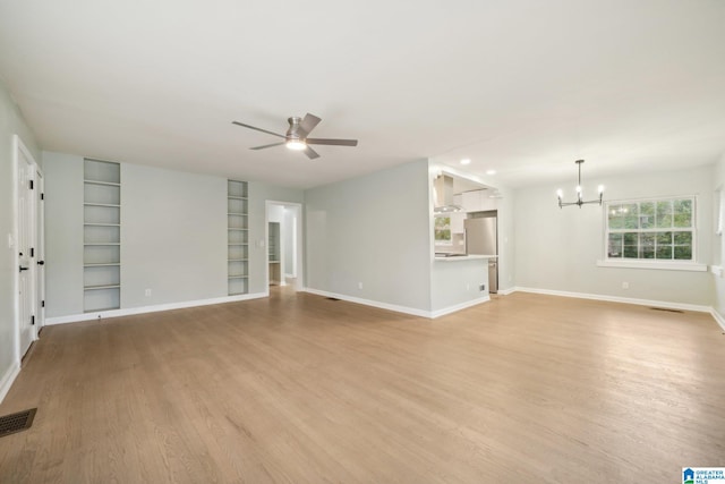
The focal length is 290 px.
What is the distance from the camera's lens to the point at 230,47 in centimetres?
202

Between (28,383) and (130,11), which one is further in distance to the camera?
(28,383)

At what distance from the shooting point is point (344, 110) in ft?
9.75

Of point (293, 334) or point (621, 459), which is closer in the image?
point (621, 459)

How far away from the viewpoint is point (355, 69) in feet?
7.48

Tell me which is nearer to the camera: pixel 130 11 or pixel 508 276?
pixel 130 11

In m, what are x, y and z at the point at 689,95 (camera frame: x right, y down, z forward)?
(2.98, -1.33, 2.66)

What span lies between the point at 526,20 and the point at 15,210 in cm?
450

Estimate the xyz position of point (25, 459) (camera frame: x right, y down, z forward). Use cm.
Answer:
(-191, 123, 165)

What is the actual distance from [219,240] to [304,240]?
208cm

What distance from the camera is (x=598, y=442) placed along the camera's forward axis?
176 cm

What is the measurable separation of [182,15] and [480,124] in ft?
9.55

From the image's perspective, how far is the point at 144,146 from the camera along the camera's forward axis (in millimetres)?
4133

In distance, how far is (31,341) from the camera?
3539mm

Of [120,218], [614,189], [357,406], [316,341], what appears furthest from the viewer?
[614,189]

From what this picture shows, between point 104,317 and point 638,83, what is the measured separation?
7446 millimetres

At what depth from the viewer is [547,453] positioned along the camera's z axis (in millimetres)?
1670

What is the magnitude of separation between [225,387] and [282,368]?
53 cm

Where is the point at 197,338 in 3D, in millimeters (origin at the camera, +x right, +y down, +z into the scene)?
(-2142, 1251, 3787)

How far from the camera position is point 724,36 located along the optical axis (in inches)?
75.2

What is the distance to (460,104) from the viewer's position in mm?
2877

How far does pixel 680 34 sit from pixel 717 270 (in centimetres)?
466

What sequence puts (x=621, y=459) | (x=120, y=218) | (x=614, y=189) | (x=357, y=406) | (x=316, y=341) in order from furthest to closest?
(x=614, y=189), (x=120, y=218), (x=316, y=341), (x=357, y=406), (x=621, y=459)
